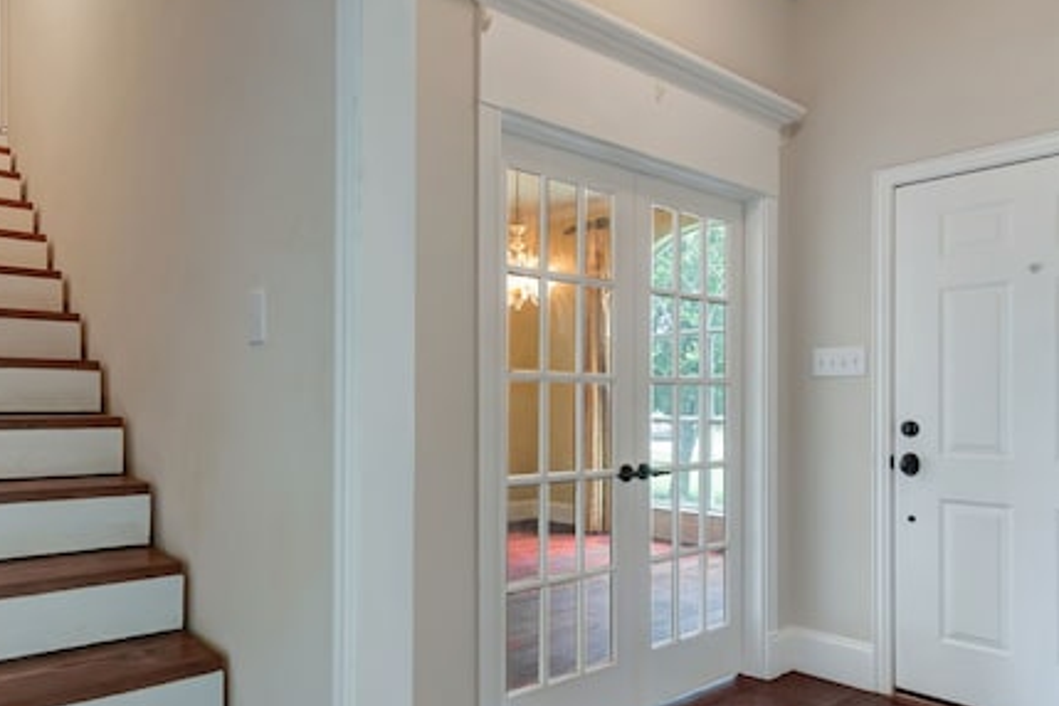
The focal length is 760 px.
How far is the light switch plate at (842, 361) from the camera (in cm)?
315.3
